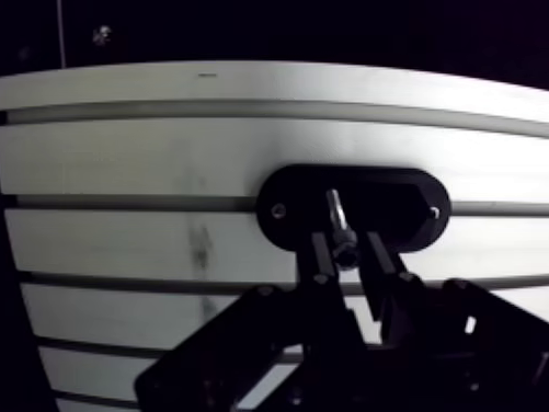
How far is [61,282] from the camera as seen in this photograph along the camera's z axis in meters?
0.235

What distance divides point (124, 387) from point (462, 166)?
0.257 meters

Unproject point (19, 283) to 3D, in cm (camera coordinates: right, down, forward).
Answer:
(-16.4, 4.9, 23.1)

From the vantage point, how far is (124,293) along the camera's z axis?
0.766ft

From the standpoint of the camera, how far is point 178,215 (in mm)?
220

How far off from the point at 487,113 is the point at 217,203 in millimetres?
157

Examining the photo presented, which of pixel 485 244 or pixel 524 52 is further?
pixel 485 244

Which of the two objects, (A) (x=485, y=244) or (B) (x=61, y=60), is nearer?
(B) (x=61, y=60)

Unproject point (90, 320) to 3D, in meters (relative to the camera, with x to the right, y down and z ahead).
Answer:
(-0.115, 0.072, 0.239)

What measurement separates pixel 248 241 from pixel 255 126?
0.202ft

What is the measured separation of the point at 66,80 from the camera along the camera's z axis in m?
0.196

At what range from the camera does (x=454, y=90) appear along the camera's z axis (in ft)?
0.669

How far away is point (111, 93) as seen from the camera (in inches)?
7.86

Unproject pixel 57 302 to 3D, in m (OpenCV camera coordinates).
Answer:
(-0.137, 0.061, 0.235)

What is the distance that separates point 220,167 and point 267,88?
4.7cm

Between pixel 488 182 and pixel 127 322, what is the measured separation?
230mm

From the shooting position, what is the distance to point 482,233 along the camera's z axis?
229 mm

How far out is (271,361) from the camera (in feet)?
0.429

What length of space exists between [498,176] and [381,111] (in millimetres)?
81

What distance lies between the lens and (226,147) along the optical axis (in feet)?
0.690

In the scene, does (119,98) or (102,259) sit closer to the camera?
(119,98)
